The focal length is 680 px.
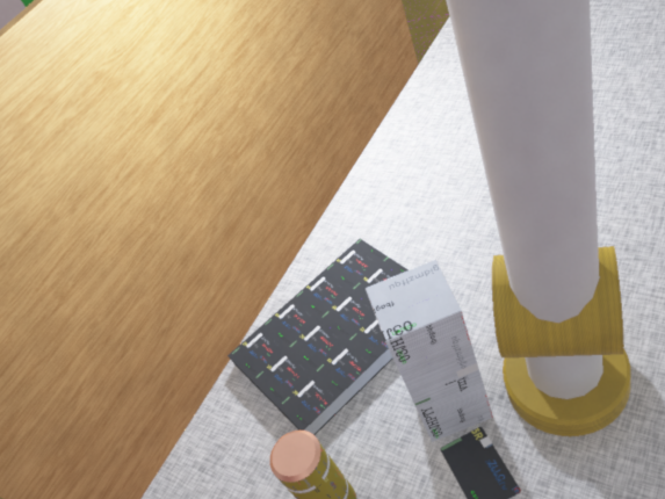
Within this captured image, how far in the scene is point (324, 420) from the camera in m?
0.828

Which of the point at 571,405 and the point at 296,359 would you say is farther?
the point at 296,359

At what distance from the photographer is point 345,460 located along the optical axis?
0.793 meters

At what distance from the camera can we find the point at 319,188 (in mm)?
1692

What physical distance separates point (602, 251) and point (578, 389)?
16.5 cm

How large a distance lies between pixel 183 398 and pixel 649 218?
3.138 ft

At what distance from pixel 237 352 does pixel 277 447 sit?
25.6cm

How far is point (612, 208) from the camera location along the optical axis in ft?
2.974

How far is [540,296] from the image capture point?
0.584 meters

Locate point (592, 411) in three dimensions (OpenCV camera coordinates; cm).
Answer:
(27.0, 16.8, 70.1)

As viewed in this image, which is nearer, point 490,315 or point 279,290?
point 490,315

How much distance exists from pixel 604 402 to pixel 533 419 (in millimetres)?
75

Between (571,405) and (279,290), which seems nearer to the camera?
(571,405)

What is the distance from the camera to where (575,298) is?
58.3 centimetres

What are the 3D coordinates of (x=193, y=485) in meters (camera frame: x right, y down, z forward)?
(-0.169, 0.286, 0.834)

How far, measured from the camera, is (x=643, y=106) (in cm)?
101.1

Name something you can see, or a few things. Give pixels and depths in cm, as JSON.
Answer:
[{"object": "book", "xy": [322, 341], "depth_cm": 88.2}, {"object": "box", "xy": [432, 348], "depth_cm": 64.8}]

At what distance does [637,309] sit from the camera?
2.621ft
